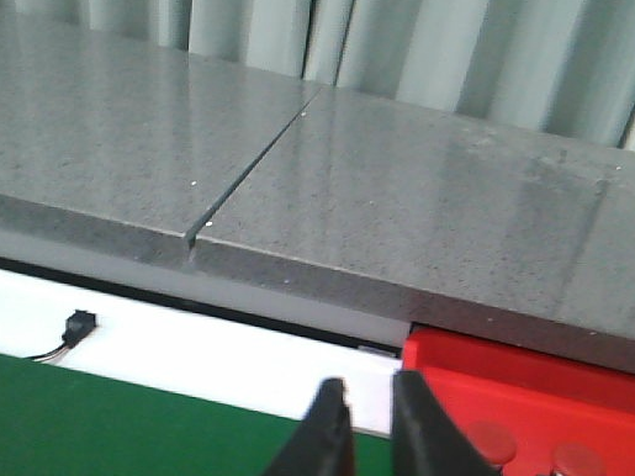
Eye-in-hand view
Along the approach direction, how far is the round red button cap at x=576, y=460 past the fingertips?
[a] 18.2 cm [b] 26.2 cm
b
Estimate the sideways and vertical offset of the round red button cap at x=576, y=460 from the gripper's line of sight.
[a] right 14.6 cm, down 22.1 cm [b] right 14.6 cm, up 22.1 cm [c] left 14.6 cm, down 22.1 cm [d] left 14.6 cm, up 22.1 cm
a
